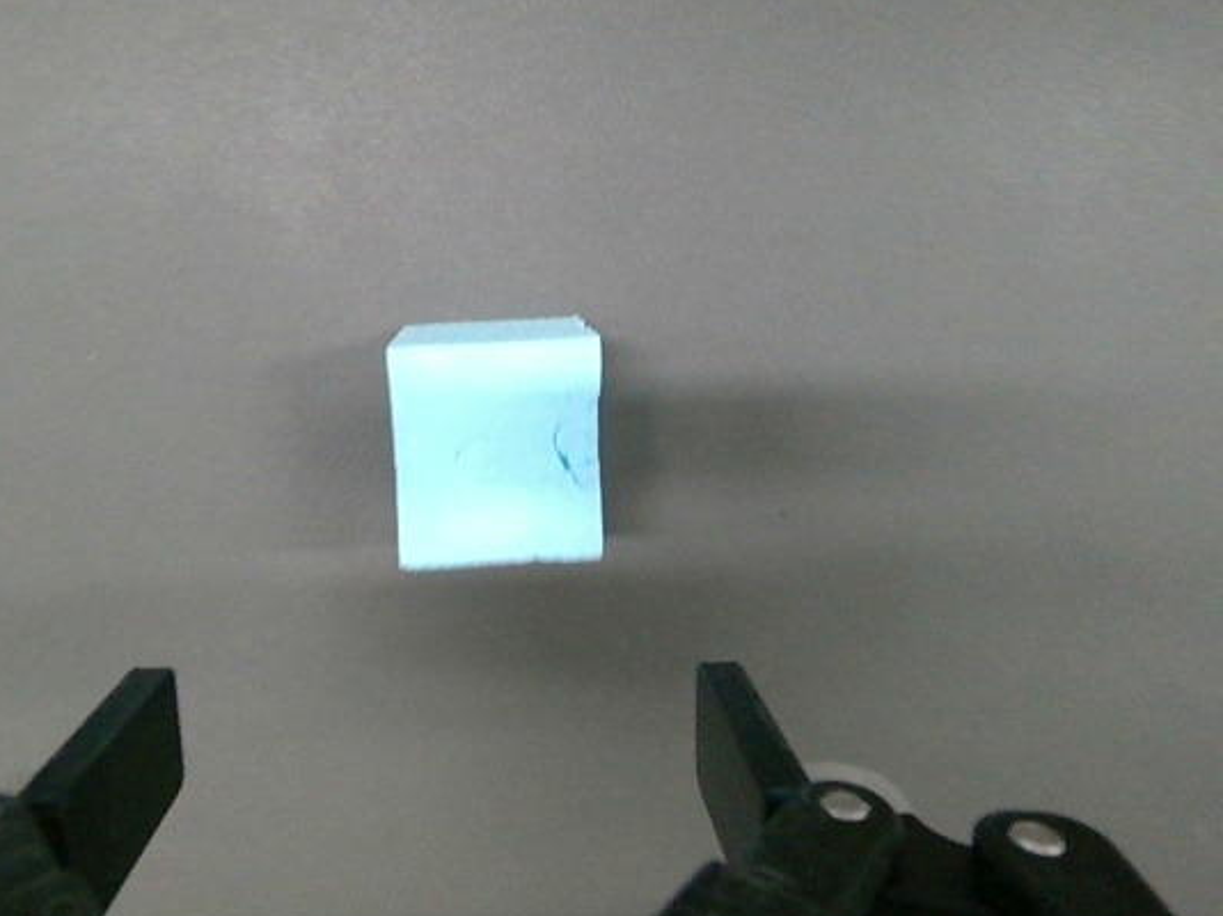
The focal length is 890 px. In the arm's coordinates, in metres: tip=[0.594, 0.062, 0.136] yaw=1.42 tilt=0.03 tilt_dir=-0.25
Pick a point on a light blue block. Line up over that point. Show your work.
Light blue block: pixel (493, 399)
Where the gripper would land: (468, 523)
Offset right in the image ≈ 0.009 m
Offset up in the image ≈ 0.051 m
Image right, in the arm's axes = (cos(yaw), sin(yaw)) = (cos(1.42), sin(1.42)) = (0.150, 0.989)
Image up, in the arm's axes = (-sin(yaw), cos(yaw)) = (-0.989, 0.150)
Move = offset right × image right + offset up × image up = 0.009 × (0.150, 0.989) + 0.051 × (-0.989, 0.150) = (-0.049, 0.017) m
New position = tip + move = (0.594, 0.062) + (-0.049, 0.017) = (0.545, 0.079) m
Length of the move = √((-0.049)² + 0.017²) = 0.052 m
Lined up to begin with (within 0.02 m)? 0.052 ≥ 0.02, so no
